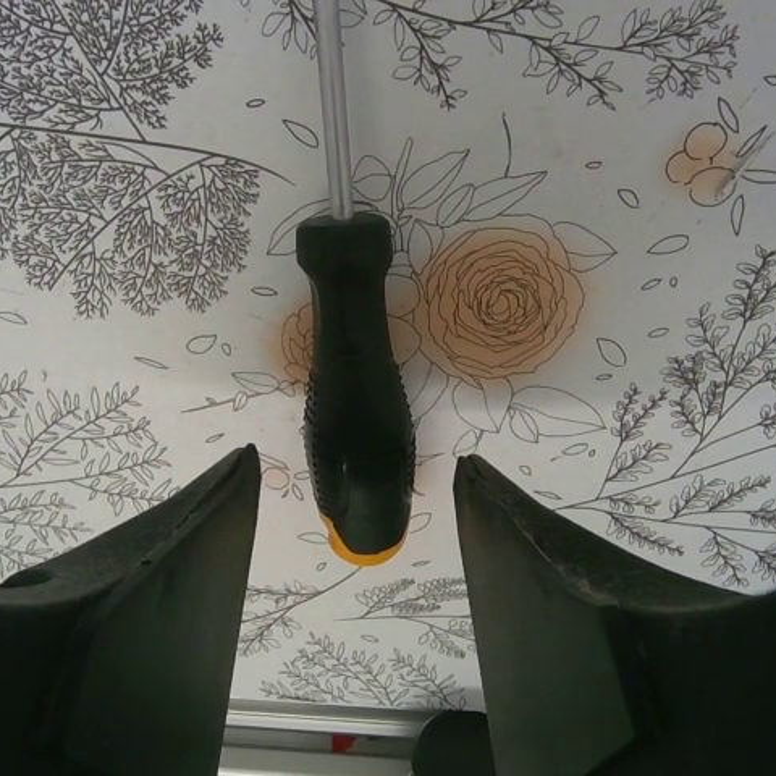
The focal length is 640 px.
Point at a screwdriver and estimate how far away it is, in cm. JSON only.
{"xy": [361, 440], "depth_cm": 14.2}
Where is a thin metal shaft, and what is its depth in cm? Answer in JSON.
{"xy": [343, 165], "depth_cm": 13.8}
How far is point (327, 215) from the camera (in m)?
0.143
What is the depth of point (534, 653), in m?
0.078
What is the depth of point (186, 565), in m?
0.091
